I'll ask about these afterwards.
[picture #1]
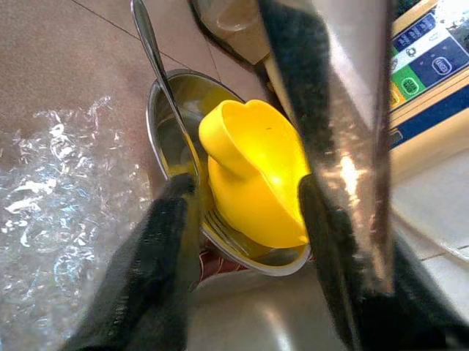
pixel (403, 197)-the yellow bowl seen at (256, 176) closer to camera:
yellow bowl seen at (256, 176)
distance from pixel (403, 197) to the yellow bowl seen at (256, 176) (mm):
355
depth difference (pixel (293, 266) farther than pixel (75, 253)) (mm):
90
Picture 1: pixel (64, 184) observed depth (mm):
121
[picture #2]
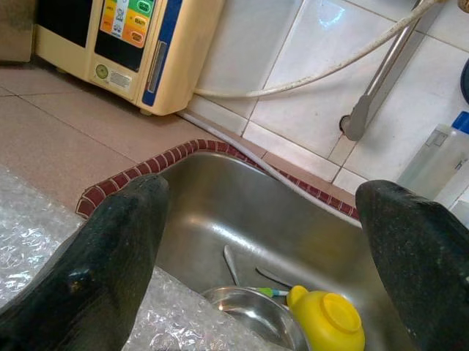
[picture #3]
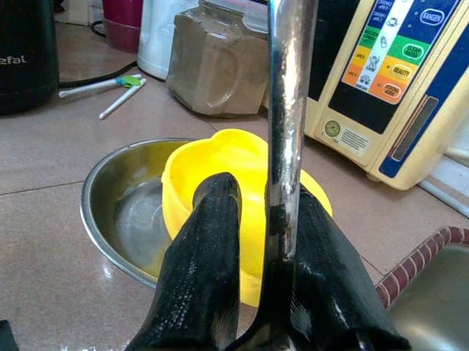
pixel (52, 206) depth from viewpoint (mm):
208
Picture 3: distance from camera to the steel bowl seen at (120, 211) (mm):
214
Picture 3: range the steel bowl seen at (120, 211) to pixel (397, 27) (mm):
303
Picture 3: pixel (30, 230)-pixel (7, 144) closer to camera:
pixel (30, 230)
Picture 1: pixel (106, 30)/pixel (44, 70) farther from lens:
pixel (106, 30)
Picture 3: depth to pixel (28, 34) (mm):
260
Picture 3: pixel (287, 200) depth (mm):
63
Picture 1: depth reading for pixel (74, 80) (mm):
179
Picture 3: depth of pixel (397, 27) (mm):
283
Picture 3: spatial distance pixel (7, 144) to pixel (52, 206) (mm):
94
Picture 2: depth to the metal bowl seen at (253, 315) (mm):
409
